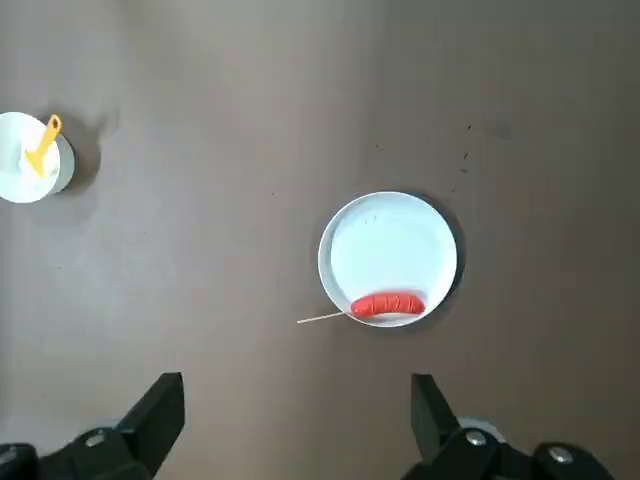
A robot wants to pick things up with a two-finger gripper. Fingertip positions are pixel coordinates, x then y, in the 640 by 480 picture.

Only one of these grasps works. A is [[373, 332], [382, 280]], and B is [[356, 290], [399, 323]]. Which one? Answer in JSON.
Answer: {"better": "A", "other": "too_narrow"}

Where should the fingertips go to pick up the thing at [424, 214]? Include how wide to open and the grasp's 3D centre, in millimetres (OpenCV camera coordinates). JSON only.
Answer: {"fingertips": [[389, 284], [390, 329]], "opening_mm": 64, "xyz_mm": [95, 91, 535]}

